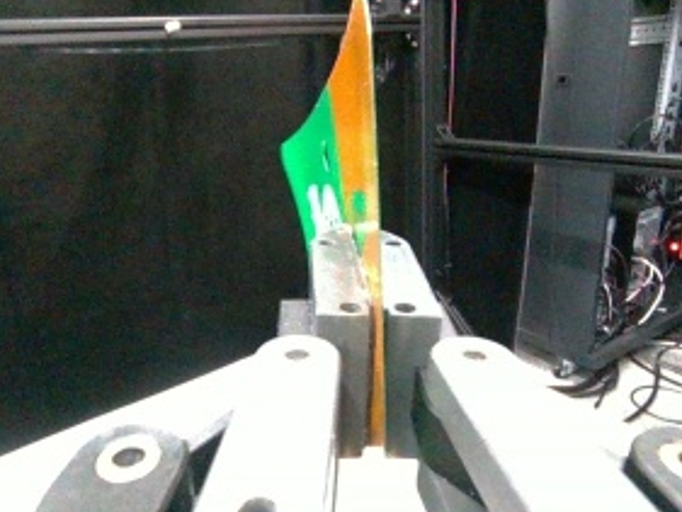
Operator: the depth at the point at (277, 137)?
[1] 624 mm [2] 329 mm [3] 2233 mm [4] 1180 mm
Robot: [4]
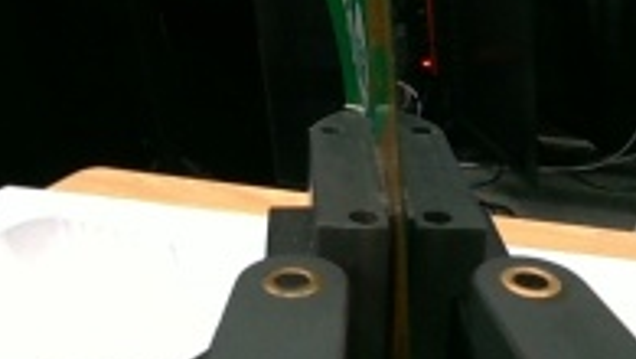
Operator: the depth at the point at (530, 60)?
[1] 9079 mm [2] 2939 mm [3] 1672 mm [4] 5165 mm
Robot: [3]
